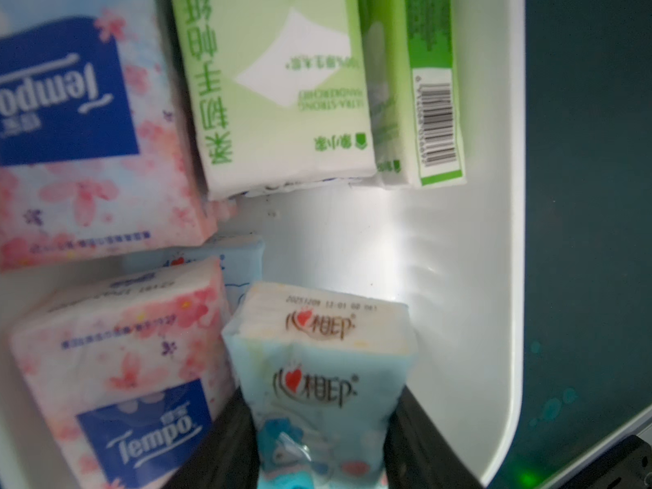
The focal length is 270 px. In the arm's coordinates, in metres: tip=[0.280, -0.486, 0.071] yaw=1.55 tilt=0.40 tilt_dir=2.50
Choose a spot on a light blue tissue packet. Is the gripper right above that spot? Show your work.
Light blue tissue packet: pixel (317, 373)
Where the gripper would land: (324, 393)
Offset right in the picture ≈ -0.008 m
Offset up in the picture ≈ 0.025 m
Picture right, in the arm's axes = (cos(yaw), sin(yaw)) = (cos(1.55), sin(1.55)) = (0.021, 1.000)
Picture up, in the arm's axes = (-sin(yaw), cos(yaw)) = (-1.000, 0.021)
Move = offset right * picture right + offset up * picture up = -0.008 * (0.021, 1.000) + 0.025 * (-1.000, 0.021) = (-0.025, -0.007) m
Goal = tip + move = (0.280, -0.486) + (-0.025, -0.007) = (0.255, -0.493) m
Distance to move = sqrt((-0.025)^2 + (-0.007)^2) = 0.026 m
Lined up (within 0.02 m)? 0.026 >= 0.02, so no
